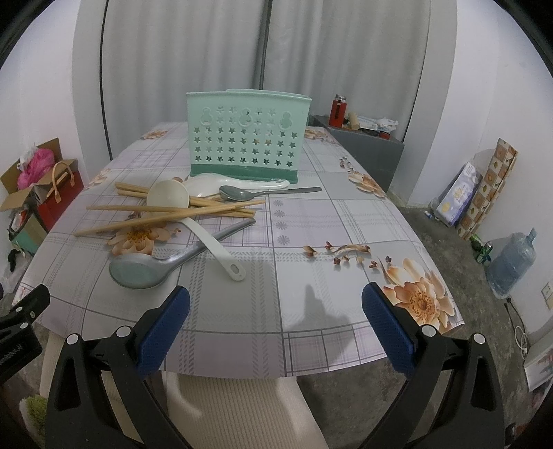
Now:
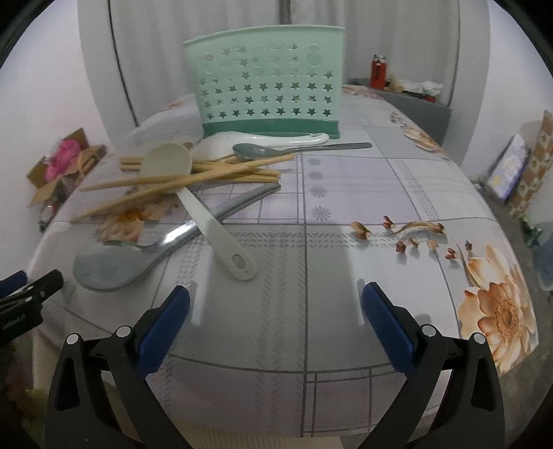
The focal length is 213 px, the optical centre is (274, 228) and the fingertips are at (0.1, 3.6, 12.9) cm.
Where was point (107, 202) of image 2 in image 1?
[115, 222]
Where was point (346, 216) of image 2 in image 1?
[300, 242]
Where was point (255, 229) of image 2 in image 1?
[241, 249]
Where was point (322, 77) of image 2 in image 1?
[289, 137]
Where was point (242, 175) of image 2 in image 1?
[229, 212]
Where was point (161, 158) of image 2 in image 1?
[165, 192]
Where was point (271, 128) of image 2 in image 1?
[246, 173]
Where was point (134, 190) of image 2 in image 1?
[137, 214]
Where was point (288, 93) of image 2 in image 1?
[262, 147]
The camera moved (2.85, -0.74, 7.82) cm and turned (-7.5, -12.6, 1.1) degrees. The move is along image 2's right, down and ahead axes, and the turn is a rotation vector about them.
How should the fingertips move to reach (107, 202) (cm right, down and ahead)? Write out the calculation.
In image 1: (115, 222)
Lens distortion: large, but it has little effect on this depth
Corrected for the turn = (115, 222) rotated by (7.5, 12.6, -1.1) degrees = (177, 199)
Disparity in x = 177 - 107 = 70 px
Pixels from centre = 177 - 274 = -97 px
Depth = (focal length · move right - pixels from centre · move ahead) / disparity = (213 · 2.85 - (-97) · 7.82) / 70 = (607.05 - (-758.54)) / 70 = 1365.59 / 70 = 19.5 cm
Right of the camera ≈ -19.9 cm
Down from the camera ≈ -3.1 cm
Offset = (right, down, depth) - fingertips = (-19.9, -3.1, 19.5) - (0.1, 3.6, 12.9) = (-20.0, -6.7, 6.6) cm
Between the fingers? no
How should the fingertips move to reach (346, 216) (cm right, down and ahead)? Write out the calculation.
In image 1: (300, 242)
Lens distortion: small
Corrected for the turn = (300, 242) rotated by (7.5, 12.6, -1.1) degrees = (350, 213)
Disparity in x = 350 - 346 = 4 px, too small to triangulate
Depth ≈ 15.5 cm
Right of the camera ≈ 5.5 cm
Down from the camera ≈ -0.9 cm
Offset = (right, down, depth) - fingertips = (5.5, -0.9, 15.5) - (0.1, 3.6, 12.9) = (5.4, -4.5, 2.6) cm
Between the fingers? no
